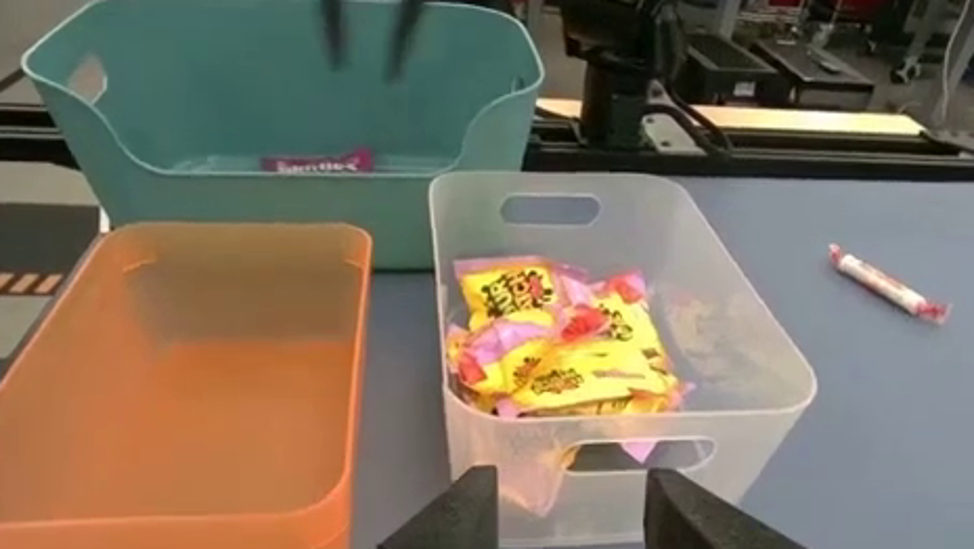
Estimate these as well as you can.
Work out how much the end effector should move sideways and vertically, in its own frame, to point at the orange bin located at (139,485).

Move the gripper 17.3 centimeters left and 9.2 centimeters down.

